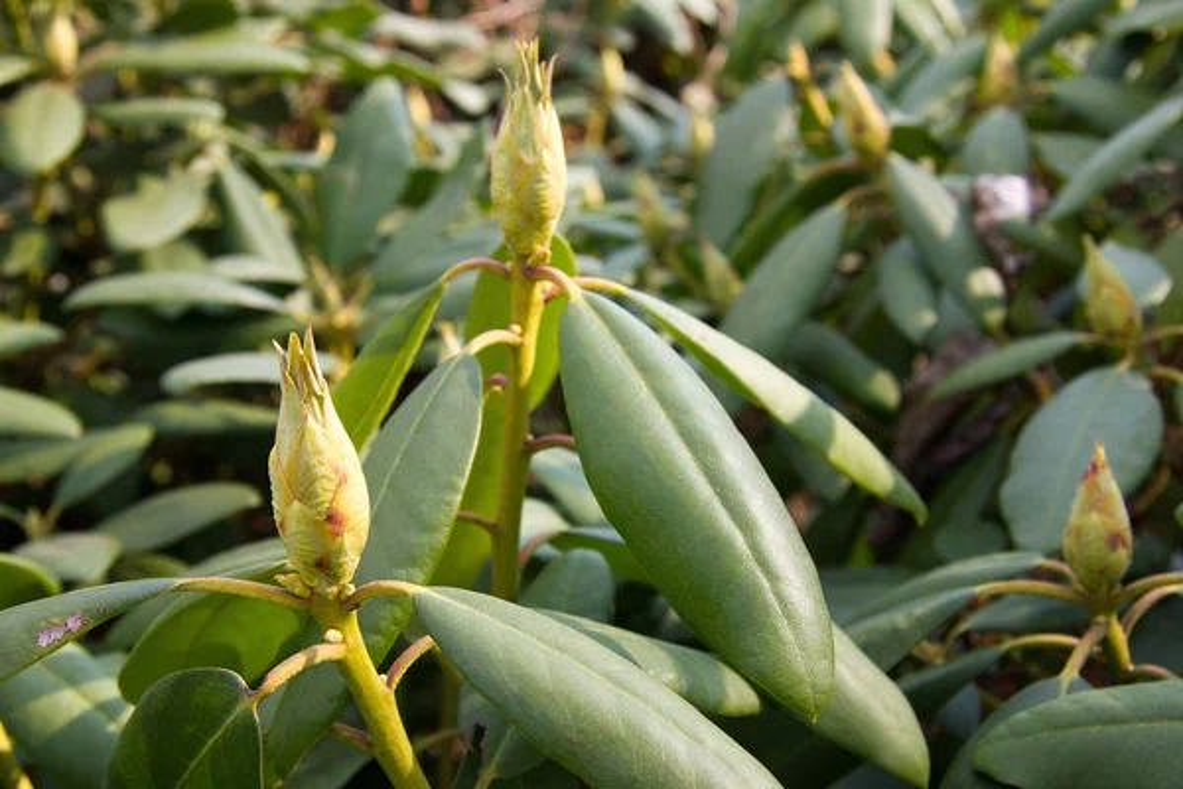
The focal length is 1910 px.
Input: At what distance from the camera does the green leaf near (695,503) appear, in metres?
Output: 0.300 metres
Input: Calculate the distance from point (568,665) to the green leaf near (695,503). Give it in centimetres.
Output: 3.3 centimetres
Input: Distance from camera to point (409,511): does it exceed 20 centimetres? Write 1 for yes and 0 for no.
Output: 1
